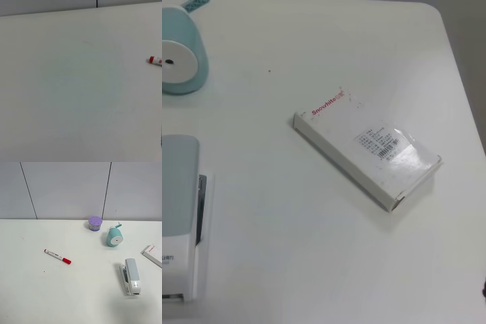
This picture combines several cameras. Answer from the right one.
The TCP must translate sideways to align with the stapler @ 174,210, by 11.2 cm to the left.
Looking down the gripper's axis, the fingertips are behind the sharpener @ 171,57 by 35.2 cm.
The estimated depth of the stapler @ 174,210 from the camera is 34.2 cm.
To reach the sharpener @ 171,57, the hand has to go left.
